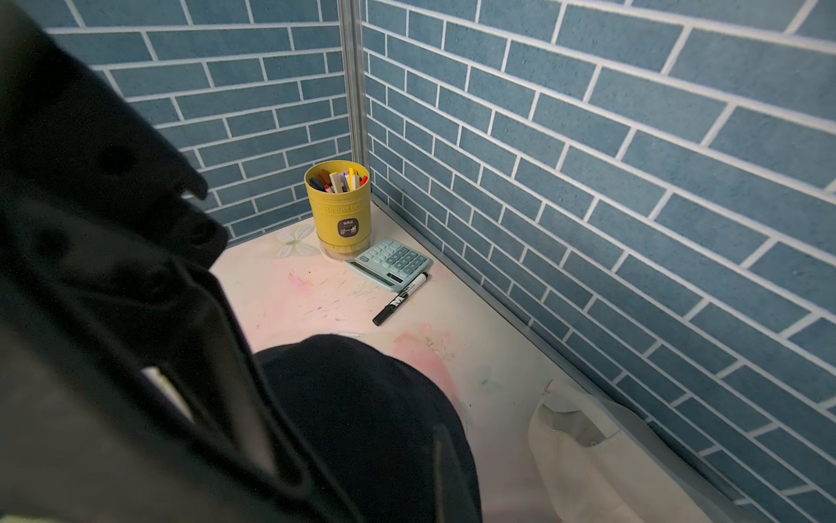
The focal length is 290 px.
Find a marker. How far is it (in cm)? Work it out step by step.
Pixel: (419, 280)
Endpoints: (374, 323), (427, 273)
Span in the image = sqrt((427 - 374)^2 + (323 - 273)^2) = 73 px
Real span: about 14.7 cm
Depth = focal length * real span / span in the image = 290 * 14.7 / 73 = 58.4 cm
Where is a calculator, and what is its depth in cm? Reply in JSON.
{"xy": [390, 264], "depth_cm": 60.1}
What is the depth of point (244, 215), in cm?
67.7
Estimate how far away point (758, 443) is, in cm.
35.0
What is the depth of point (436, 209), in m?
0.64
